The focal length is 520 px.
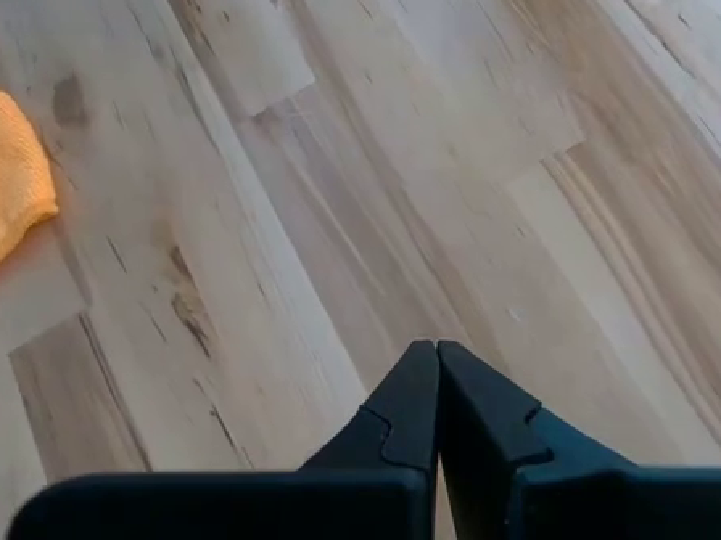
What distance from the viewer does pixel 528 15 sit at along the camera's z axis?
227mm

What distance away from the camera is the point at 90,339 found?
0.751ft

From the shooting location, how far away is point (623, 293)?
0.626 ft

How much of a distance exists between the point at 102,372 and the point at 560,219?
7.83 inches

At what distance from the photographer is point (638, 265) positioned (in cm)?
19.2

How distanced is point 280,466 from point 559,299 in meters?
0.124

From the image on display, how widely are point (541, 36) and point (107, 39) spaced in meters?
0.210

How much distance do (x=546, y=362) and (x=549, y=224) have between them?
5.4 cm

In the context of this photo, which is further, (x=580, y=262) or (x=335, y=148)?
(x=335, y=148)

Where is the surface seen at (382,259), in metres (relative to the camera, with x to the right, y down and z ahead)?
(0.009, -0.004, 0.213)

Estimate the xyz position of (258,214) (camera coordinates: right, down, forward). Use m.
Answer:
(-0.044, -0.024, 0.228)

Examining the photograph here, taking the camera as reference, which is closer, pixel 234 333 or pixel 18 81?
pixel 234 333

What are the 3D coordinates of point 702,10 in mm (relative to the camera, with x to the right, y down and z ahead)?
(145, -110, 212)

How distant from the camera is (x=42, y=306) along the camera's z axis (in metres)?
0.237

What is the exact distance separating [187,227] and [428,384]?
178mm

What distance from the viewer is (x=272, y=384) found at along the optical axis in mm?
209

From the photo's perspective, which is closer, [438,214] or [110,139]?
[438,214]

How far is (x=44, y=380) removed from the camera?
0.750 ft

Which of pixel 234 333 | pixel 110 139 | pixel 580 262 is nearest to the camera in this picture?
pixel 580 262

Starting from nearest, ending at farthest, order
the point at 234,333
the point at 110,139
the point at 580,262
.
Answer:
the point at 580,262 → the point at 234,333 → the point at 110,139

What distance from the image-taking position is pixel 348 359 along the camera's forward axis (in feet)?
0.674

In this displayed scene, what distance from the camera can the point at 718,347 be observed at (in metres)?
0.180

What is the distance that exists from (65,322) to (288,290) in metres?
0.101
